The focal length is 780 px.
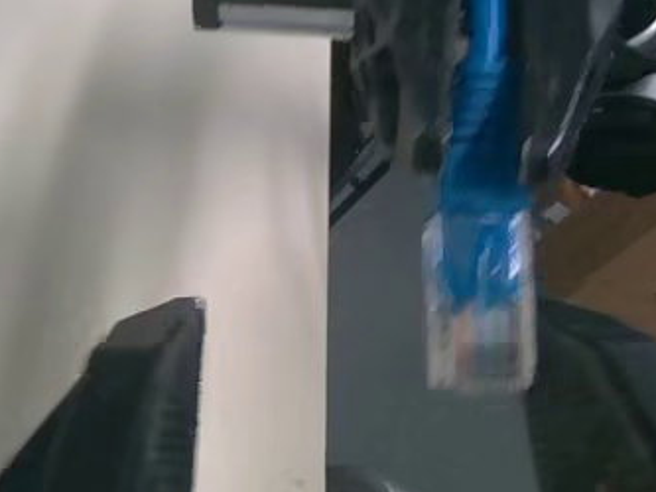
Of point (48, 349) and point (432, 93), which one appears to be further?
point (48, 349)

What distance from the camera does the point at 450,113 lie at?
0.095m

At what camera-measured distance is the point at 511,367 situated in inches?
3.16

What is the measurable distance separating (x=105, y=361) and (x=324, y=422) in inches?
7.51

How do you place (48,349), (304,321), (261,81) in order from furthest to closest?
(261,81)
(304,321)
(48,349)

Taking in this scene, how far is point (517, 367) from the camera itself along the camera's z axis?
0.264 ft

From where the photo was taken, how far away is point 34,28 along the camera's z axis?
309 millimetres

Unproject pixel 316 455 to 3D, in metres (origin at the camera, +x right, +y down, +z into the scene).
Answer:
(-0.004, 0.067, 0.248)

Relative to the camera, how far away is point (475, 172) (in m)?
0.089

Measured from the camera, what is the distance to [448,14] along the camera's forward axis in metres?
0.103

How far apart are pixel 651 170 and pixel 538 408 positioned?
268 millimetres

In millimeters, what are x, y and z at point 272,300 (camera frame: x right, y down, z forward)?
(-21, 20, 292)

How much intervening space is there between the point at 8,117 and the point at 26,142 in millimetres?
12

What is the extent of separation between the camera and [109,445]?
6.6 cm

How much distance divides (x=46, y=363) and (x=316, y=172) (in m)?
0.186

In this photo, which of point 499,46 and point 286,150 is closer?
point 499,46

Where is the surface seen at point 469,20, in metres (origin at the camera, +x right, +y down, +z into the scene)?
(0.018, -0.028, 0.098)

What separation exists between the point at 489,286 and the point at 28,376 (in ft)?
0.526

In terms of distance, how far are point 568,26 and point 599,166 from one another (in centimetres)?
24.9

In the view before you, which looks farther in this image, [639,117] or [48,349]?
[639,117]

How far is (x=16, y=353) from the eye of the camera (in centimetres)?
20.9

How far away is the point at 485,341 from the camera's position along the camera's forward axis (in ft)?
0.267

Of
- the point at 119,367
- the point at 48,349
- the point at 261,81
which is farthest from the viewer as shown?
the point at 261,81
